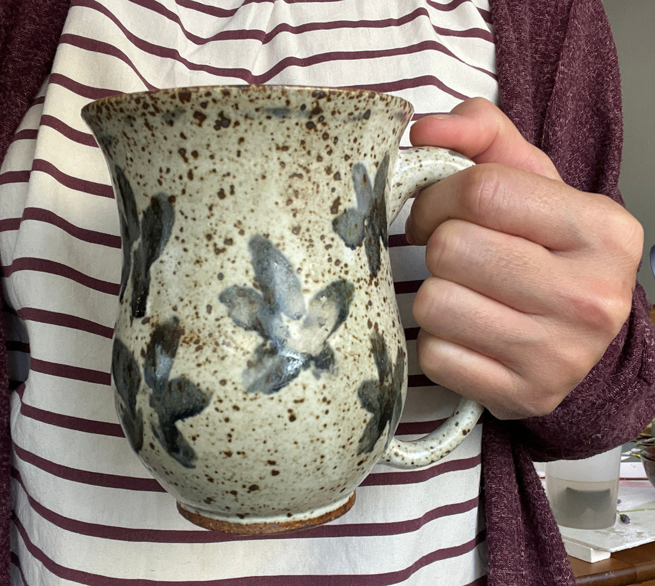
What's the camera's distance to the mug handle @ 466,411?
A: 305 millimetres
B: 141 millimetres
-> A: 305 millimetres
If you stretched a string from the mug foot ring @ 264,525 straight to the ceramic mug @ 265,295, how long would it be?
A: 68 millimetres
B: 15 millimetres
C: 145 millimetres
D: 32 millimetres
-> A: 68 millimetres
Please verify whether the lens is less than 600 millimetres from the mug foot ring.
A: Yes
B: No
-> A: Yes
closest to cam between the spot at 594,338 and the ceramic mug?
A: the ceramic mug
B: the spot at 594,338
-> A: the ceramic mug
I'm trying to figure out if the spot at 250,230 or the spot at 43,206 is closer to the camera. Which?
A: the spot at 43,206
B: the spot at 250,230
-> B: the spot at 250,230
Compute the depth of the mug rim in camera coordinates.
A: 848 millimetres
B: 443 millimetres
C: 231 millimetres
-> C: 231 millimetres
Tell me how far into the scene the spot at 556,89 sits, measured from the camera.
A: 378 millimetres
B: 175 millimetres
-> A: 378 millimetres
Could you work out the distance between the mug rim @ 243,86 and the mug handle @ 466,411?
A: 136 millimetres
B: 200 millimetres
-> A: 136 millimetres
